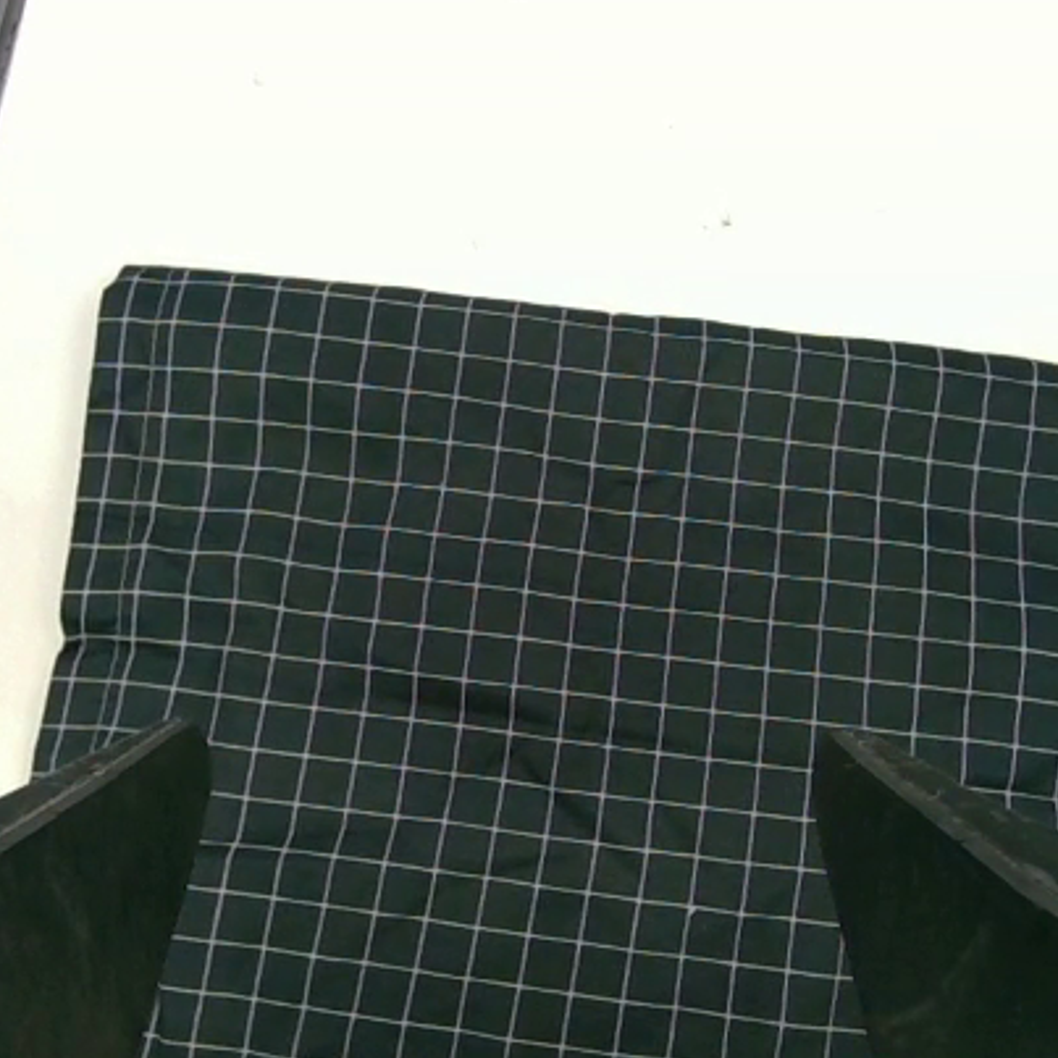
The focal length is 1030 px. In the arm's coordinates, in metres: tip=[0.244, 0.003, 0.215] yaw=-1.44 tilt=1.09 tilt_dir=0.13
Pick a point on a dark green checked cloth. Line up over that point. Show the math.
Dark green checked cloth: pixel (636, 639)
Where the gripper would land: (529, 803)
Error right in the picture ~ 0.036 m
Error up in the picture ~ 0.055 m
Picture right, in the arm's axes = (cos(yaw), sin(yaw)) = (cos(-1.44), sin(-1.44)) = (0.130, -0.991)
Picture up, in the arm's axes = (-sin(yaw), cos(yaw)) = (0.991, 0.130)
Move = error right * picture right + error up * picture up = 0.036 * (0.130, -0.991) + 0.055 * (0.991, 0.130) = (0.059, -0.029) m
Goal = tip + move = (0.244, 0.003) + (0.059, -0.029) = (0.303, -0.026) m
Distance to move = sqrt(0.059**2 + (-0.029)**2) = 0.066 m
Already lined up (within 0.02 m)? 0.066 >= 0.02, so no
